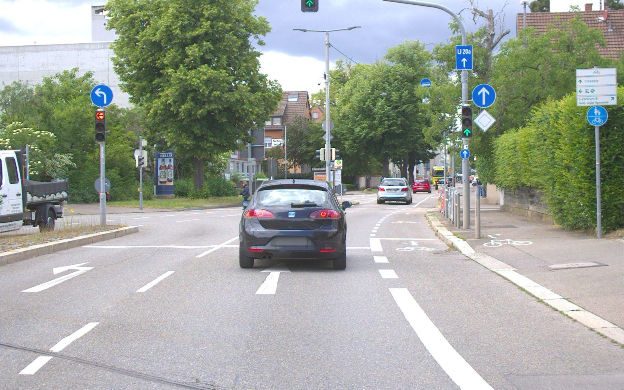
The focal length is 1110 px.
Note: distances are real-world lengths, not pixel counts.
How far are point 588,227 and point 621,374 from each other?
653 inches

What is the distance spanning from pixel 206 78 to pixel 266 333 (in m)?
54.1

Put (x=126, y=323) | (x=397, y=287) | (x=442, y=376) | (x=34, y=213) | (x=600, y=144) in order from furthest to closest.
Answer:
1. (x=34, y=213)
2. (x=600, y=144)
3. (x=397, y=287)
4. (x=126, y=323)
5. (x=442, y=376)

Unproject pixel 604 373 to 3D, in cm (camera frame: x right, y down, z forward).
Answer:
(233, 144, 882)

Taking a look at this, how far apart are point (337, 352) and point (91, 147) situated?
2252 inches

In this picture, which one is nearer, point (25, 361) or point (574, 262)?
point (25, 361)

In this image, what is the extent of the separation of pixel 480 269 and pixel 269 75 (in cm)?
5255

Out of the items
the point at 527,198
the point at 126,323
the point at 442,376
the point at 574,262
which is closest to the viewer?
the point at 442,376

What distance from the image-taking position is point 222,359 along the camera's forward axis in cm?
942

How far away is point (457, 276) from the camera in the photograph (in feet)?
56.0

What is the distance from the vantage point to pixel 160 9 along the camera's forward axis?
69450 mm

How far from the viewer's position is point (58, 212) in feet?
97.8

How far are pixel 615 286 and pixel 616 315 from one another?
2610 mm

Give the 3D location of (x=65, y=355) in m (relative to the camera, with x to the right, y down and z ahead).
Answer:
(-2.07, 1.38, 9.43)

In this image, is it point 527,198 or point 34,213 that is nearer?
point 34,213

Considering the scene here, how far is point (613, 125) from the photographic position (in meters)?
22.8

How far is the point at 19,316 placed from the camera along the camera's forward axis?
1223 cm

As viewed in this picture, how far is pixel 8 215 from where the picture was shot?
1028 inches

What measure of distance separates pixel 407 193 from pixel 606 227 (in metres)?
37.2

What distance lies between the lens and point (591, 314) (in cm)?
1236

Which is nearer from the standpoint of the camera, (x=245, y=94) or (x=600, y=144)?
(x=600, y=144)

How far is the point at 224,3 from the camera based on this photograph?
6686 centimetres

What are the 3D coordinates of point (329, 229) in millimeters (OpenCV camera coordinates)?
(292, 590, 16994)
